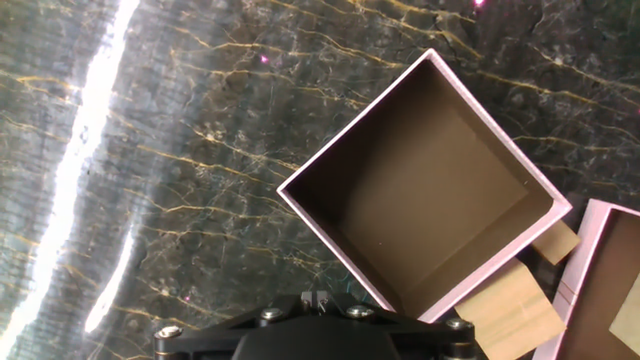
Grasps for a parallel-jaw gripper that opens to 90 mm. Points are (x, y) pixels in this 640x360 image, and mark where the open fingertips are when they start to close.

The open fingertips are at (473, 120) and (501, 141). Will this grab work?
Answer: No

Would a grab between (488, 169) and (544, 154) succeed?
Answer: Yes

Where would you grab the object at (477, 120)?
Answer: [[473, 142], [501, 118]]

